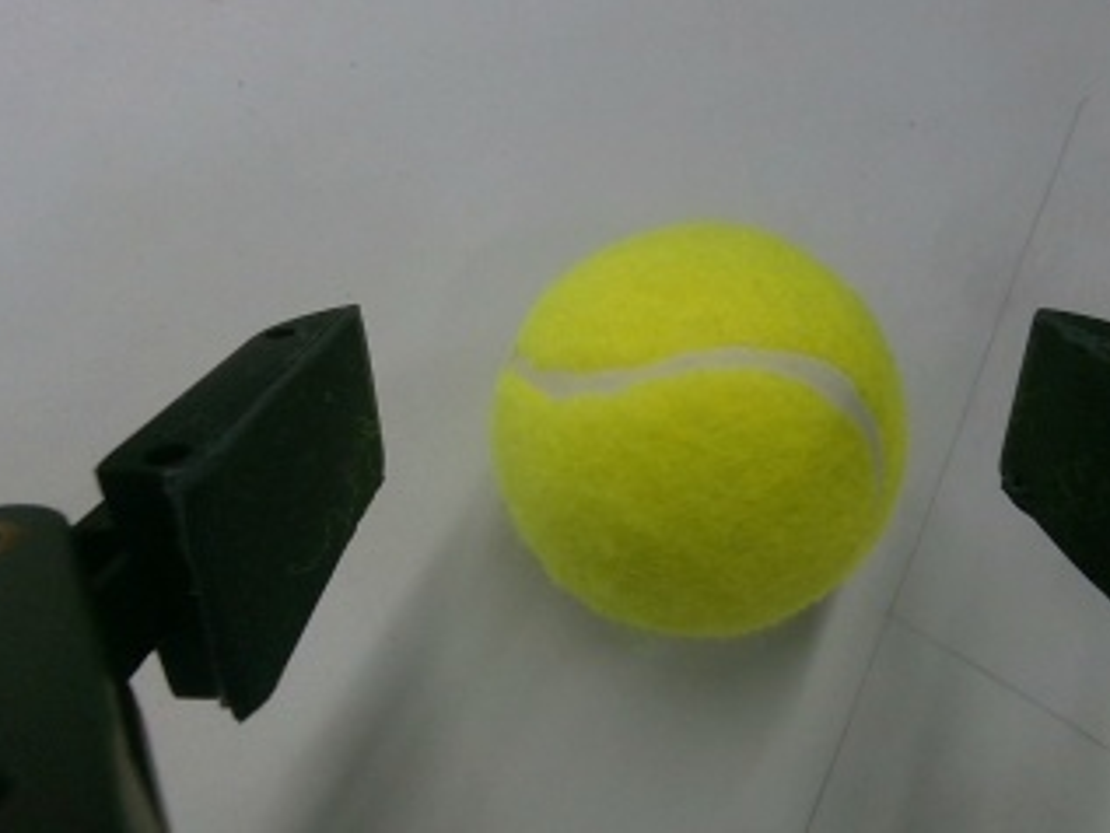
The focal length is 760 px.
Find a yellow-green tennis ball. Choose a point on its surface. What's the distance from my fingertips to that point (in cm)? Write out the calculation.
Where the fingertips would meet: pixel (677, 380), depth ≈ 10.8 cm
Yellow-green tennis ball: pixel (698, 425), depth ≈ 9.7 cm
Forward = object depth - fingertip depth = 9.7 - 10.8 = -1.1 cm
Right of the fingertips ≈ 0.2 cm
Down from the fingertips ≈ 0.6 cm
Total distance = sqrt(forward^2 + right^2 + down^2) = sqrt((-1.1)^2 + 0.2^2 + 0.6^2) = 1.3 cm
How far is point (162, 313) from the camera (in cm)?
15.3
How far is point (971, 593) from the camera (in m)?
0.163
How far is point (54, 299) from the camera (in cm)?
15.0
